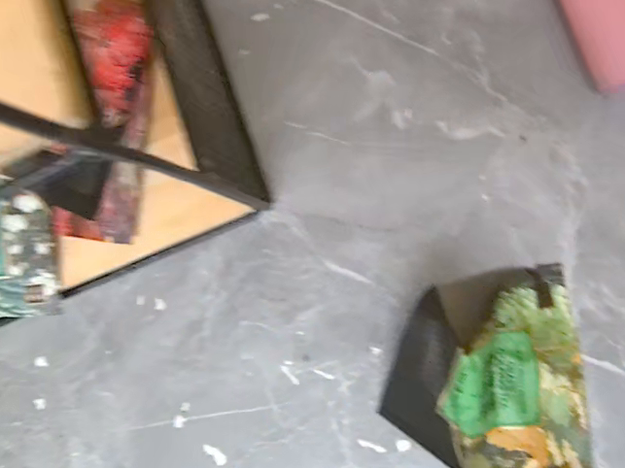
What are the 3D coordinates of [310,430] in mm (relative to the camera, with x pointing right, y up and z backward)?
(-2, -77, -286)

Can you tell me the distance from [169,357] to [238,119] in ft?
0.34

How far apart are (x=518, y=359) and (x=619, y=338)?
4.3 centimetres

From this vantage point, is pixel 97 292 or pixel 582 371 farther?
pixel 97 292

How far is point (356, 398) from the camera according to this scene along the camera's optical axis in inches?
11.17

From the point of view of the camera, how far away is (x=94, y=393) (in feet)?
0.98

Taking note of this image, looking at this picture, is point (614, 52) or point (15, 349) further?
point (15, 349)

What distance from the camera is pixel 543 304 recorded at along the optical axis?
0.887 feet

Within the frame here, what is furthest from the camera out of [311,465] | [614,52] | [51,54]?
[311,465]

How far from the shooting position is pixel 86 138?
131mm

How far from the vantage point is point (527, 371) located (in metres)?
0.26

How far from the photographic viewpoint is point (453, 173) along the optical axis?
28.0 centimetres

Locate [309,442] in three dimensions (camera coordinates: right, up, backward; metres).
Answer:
(-0.002, -0.081, -0.286)

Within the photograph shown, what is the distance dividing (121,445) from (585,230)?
0.22 metres

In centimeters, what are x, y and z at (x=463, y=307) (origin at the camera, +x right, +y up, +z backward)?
(5.7, -2.6, -26.4)

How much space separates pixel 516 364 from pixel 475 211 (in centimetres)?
5.9

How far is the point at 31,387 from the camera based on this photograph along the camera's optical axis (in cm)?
30.4

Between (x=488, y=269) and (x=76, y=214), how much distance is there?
0.18m

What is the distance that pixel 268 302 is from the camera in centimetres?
28.9

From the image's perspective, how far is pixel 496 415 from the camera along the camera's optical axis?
257mm

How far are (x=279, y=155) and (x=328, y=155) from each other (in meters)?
0.02

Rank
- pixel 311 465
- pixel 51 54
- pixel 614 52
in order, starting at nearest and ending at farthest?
pixel 51 54 < pixel 614 52 < pixel 311 465
